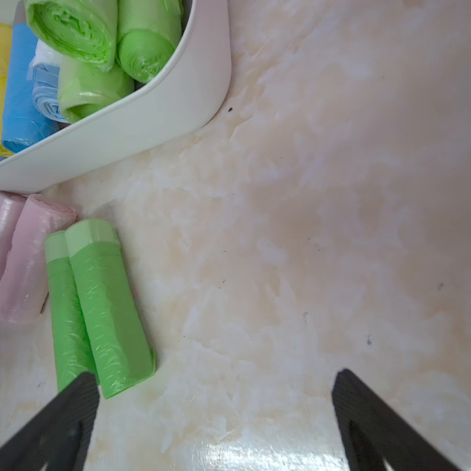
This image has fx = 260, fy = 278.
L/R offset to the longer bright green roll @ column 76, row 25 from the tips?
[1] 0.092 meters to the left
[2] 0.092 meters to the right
1
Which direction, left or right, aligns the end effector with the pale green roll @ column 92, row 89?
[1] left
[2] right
1
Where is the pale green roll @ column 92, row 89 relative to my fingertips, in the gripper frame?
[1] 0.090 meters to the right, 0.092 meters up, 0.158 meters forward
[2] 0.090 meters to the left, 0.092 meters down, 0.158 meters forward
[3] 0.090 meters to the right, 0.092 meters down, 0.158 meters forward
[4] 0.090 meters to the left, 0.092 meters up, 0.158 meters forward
4
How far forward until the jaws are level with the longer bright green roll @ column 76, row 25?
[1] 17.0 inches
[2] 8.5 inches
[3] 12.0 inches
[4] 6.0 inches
4
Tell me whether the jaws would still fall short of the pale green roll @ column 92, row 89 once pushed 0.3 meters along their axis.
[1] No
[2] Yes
1
